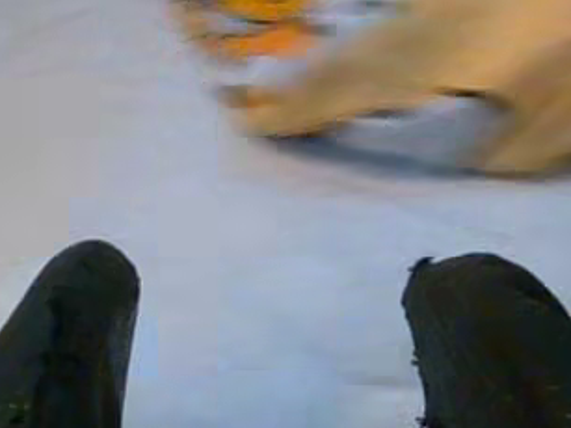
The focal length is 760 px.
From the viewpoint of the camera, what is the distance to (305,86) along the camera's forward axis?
0.468m

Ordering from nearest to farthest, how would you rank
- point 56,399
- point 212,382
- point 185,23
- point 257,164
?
point 56,399 → point 212,382 → point 257,164 → point 185,23

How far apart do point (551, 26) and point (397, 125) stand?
10.2 cm

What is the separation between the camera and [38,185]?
1.761 ft

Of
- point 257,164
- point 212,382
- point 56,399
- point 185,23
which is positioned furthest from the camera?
point 185,23

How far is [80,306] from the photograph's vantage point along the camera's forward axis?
82 mm

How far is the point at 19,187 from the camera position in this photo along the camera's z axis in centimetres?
53.8

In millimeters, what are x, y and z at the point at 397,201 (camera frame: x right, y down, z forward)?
(65, -7, 455)

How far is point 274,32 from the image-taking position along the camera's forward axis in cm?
65.7

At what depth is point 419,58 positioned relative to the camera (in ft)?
1.518

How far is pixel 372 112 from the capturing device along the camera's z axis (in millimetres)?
461

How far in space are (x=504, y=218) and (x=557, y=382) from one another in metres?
0.378

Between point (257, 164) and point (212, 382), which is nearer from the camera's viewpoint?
point (212, 382)

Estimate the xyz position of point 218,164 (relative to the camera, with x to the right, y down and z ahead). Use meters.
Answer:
(-0.046, -0.033, 0.515)

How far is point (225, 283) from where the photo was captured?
427mm

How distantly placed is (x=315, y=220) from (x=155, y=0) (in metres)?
0.442

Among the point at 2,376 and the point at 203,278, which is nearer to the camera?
the point at 2,376

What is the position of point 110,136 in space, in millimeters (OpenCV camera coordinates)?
(-136, -59, 575)

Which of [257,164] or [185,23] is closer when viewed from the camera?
[257,164]

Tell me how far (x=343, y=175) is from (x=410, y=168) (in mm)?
41

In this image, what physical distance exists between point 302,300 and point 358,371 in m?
0.049

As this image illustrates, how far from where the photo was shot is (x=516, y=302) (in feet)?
0.275

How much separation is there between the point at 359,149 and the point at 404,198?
5.1 cm
